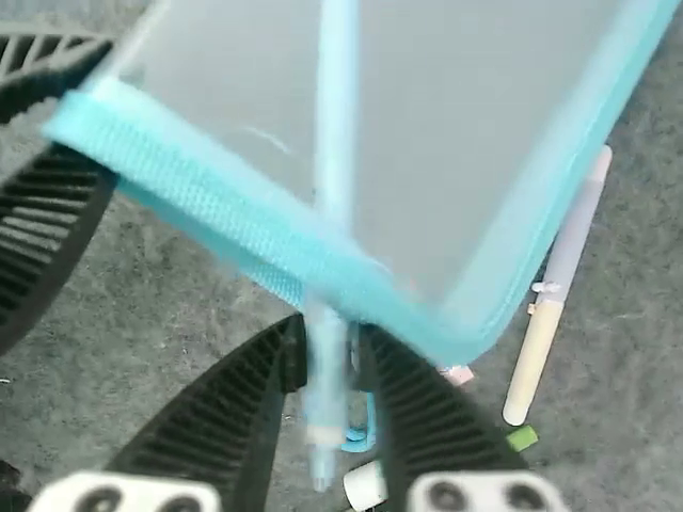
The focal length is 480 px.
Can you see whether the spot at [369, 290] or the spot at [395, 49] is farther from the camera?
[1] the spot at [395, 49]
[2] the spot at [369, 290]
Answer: [1] the spot at [395, 49]
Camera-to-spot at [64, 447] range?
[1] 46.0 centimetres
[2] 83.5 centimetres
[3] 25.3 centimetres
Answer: [3] 25.3 centimetres
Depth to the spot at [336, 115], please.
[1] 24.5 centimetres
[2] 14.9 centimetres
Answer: [2] 14.9 centimetres
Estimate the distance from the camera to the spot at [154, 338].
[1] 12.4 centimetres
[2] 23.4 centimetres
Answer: [2] 23.4 centimetres
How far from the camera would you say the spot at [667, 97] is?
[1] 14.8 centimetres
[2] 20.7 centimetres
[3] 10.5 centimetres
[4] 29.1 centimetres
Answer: [2] 20.7 centimetres
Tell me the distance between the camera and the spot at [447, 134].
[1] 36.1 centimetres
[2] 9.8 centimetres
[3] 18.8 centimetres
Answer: [3] 18.8 centimetres
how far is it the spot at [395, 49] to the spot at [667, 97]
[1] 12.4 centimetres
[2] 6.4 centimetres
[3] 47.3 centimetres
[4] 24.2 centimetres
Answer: [1] 12.4 centimetres
